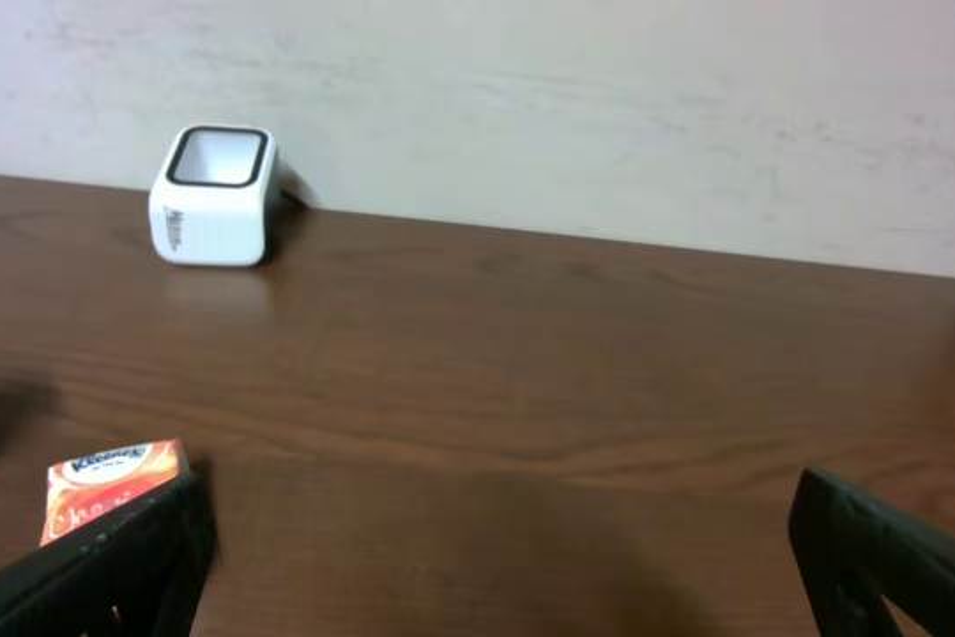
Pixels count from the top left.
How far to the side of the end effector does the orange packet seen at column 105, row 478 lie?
Left: 17.2 centimeters
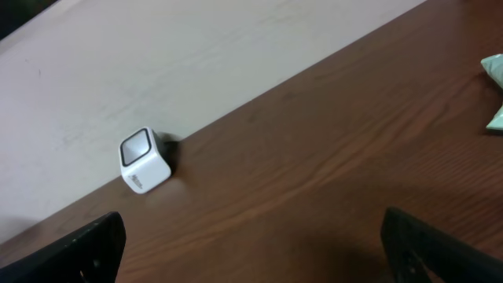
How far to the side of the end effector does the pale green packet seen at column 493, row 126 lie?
Right: 24.0 centimeters
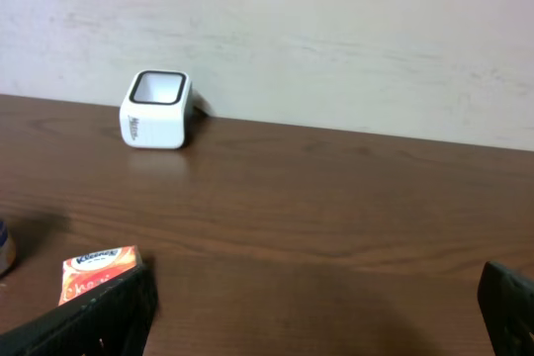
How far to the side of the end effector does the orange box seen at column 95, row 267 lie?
Left: 17.2 centimeters
